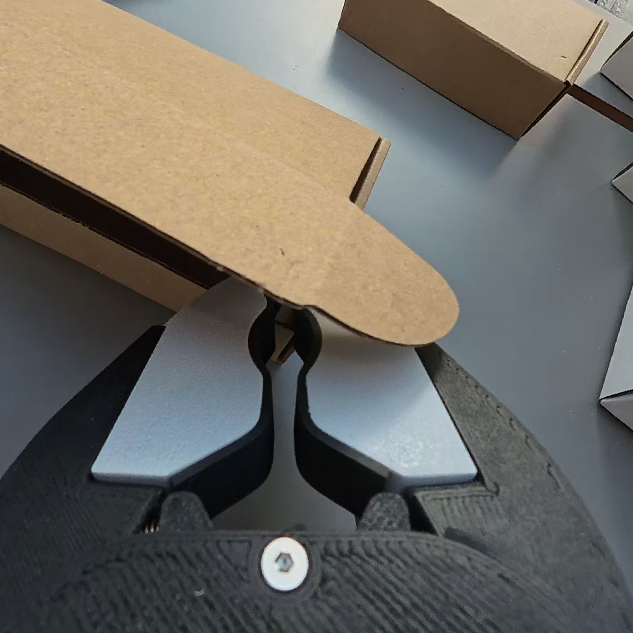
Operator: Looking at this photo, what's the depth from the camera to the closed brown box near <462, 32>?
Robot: 24.0 centimeters from the camera.
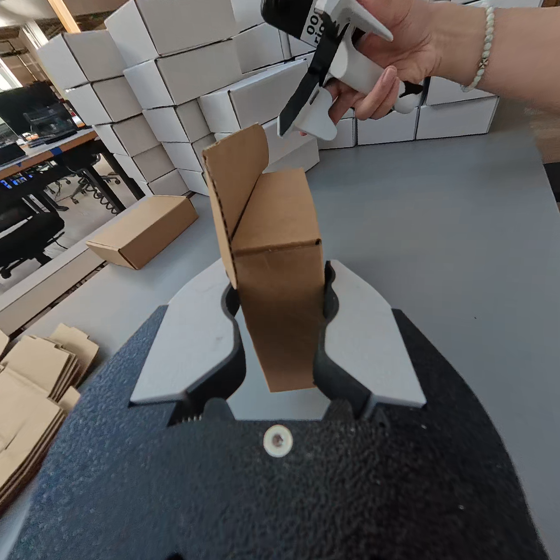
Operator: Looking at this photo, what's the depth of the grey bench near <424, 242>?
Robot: 26.4 centimeters from the camera.
